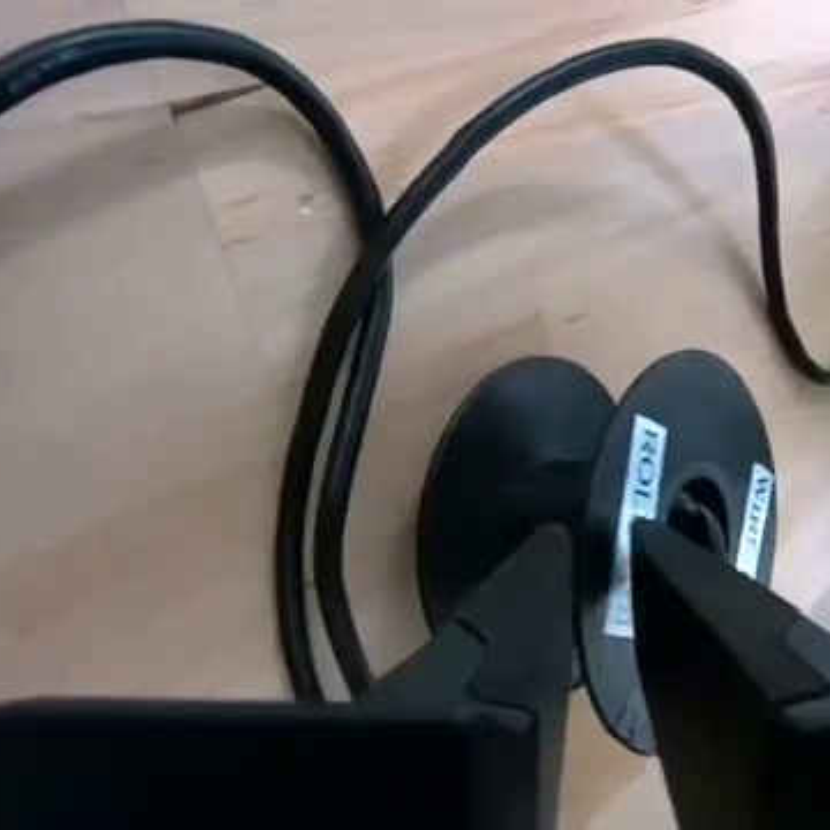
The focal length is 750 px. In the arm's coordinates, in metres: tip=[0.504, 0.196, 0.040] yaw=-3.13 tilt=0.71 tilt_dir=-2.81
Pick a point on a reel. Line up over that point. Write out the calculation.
Reel: pixel (667, 499)
Where the gripper would land: (433, 497)
Gap right in the picture: about 0.018 m
Gap up in the picture: about 0.005 m
Picture right, in the arm's axes = (cos(yaw), sin(yaw)) = (cos(-3.13), sin(-3.13)) = (-1.000, -0.012)
Picture up, in the arm's axes = (-sin(yaw), cos(yaw)) = (0.012, -1.000)
Move = gap right * picture right + gap up * picture up = 0.018 * (-1.000, -0.012) + 0.005 * (0.012, -1.000) = (-0.018, -0.005) m
Goal = tip + move = (0.504, 0.196) + (-0.018, -0.005) = (0.486, 0.191) m
Distance to move = sqrt((-0.018)^2 + (-0.005)^2) = 0.019 m
Lined up before moving (within 0.02 m)? 0.019 < 0.02, so yes
